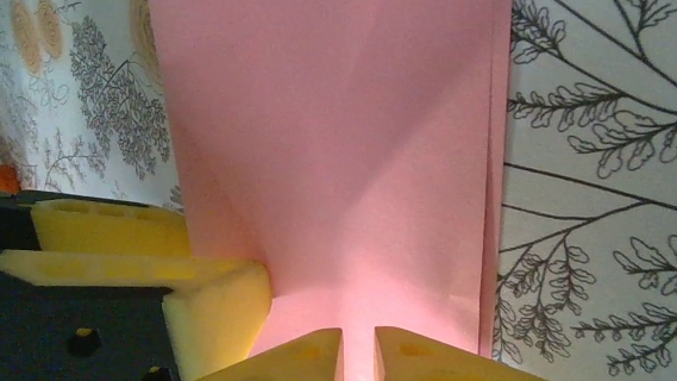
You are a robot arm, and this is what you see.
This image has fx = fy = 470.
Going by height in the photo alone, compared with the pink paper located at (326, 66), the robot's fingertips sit lower.
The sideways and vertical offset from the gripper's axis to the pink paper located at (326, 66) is 0.7 centimeters left and 4.9 centimeters up.
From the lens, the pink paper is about 10.3 centimeters away.
